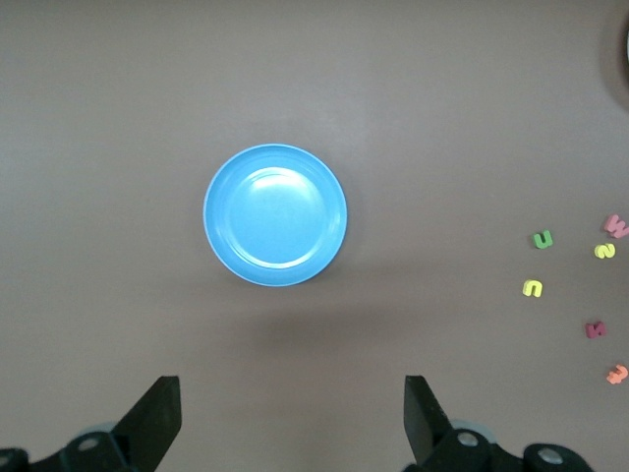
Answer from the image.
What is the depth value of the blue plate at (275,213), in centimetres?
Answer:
That's 54.3cm.
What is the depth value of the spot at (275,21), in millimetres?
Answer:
That's 513mm.
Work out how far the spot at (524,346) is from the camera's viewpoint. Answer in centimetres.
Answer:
57.7cm.
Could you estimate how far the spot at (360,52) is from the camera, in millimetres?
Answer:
I'd estimate 519mm.
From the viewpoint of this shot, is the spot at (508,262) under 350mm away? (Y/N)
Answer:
N
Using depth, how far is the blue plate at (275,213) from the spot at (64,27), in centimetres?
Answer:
That's roughly 38.1cm.
